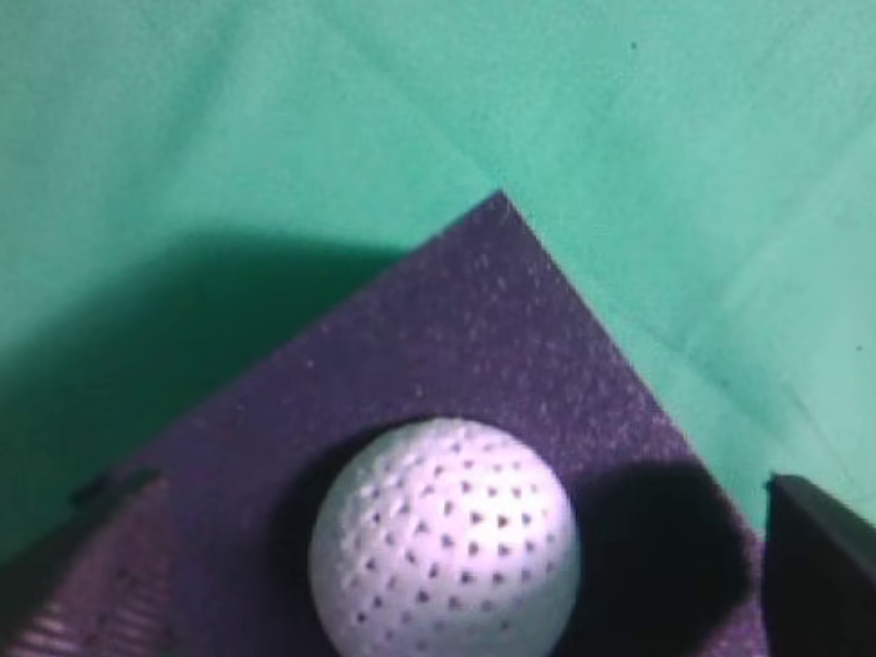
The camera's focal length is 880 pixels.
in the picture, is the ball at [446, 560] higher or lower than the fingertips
In the picture, the ball at [446, 560] appears lower than the fingertips.
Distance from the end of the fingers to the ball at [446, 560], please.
About 13 mm from the ball at [446, 560].
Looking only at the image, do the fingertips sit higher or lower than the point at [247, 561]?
The fingertips are higher in the image.
